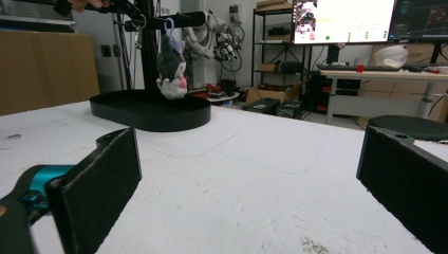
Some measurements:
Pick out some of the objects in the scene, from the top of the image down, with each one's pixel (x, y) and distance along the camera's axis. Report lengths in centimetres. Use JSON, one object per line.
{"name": "computer monitor", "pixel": [412, 20], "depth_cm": 139.7}
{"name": "computer monitor", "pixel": [314, 21], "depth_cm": 155.0}
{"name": "cardboard box", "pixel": [286, 38], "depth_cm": 290.3}
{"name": "gray plush toy", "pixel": [170, 61], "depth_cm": 45.5}
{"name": "computer keyboard", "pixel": [322, 67], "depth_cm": 147.5}
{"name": "cardboard box", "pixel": [262, 67], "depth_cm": 309.9}
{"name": "cardboard box", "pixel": [38, 70], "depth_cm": 152.1}
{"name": "cardboard box", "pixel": [282, 93], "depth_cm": 250.8}
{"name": "white desk", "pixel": [349, 106], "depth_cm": 171.0}
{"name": "black round stool", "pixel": [417, 128], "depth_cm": 93.5}
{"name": "white desk", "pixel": [237, 182], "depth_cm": 24.3}

